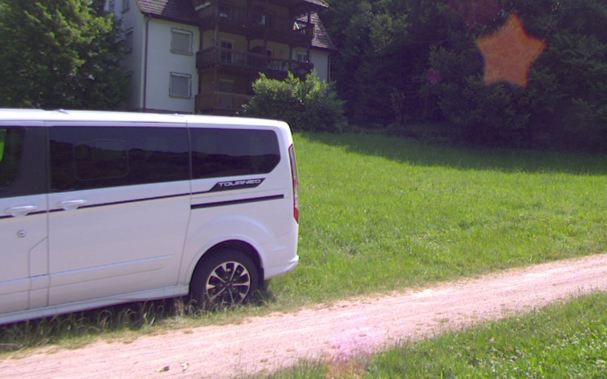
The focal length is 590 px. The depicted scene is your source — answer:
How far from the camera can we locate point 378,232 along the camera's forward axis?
10113 millimetres

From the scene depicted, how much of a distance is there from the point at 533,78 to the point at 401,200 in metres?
18.9

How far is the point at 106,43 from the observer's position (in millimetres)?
37503

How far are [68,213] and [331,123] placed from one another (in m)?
30.0

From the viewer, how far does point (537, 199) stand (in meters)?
13.7

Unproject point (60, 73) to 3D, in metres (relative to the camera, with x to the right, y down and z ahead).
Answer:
(-13.61, -6.43, 35.85)

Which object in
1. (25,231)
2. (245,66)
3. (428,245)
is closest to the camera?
(25,231)

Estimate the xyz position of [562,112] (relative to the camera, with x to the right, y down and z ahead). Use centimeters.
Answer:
(1407, -400, 3066)

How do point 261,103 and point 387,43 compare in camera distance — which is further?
point 387,43

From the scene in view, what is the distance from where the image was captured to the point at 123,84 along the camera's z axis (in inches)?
1514

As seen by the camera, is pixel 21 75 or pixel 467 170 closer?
pixel 467 170

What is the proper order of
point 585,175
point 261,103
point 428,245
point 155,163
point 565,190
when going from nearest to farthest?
point 155,163, point 428,245, point 565,190, point 585,175, point 261,103

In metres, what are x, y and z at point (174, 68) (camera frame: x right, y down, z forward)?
(-8.27, -7.59, 39.85)

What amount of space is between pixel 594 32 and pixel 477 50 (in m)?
7.65

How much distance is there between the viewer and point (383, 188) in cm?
1715

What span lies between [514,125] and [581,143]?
17.1 feet

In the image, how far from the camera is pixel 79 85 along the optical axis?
36656 mm

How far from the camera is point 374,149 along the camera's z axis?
28497 mm

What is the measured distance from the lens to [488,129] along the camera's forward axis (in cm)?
3045

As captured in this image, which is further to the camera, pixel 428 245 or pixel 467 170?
pixel 467 170

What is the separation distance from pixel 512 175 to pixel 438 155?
6.68 m

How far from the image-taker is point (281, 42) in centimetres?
4401

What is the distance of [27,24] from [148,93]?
24.2 ft
